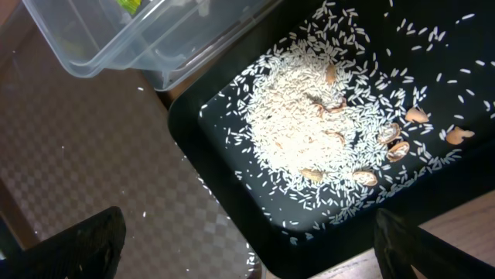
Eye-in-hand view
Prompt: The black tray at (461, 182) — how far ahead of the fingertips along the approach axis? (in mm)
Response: 82

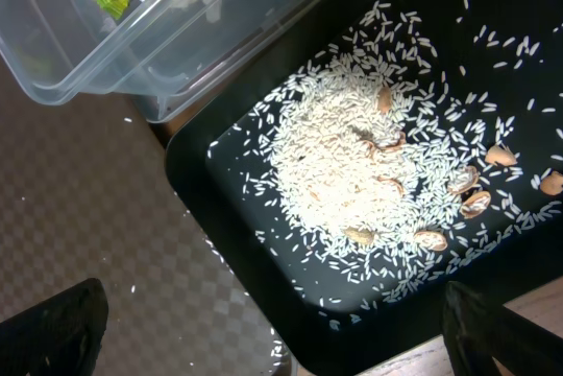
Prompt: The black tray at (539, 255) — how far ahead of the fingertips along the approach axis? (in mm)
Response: 83

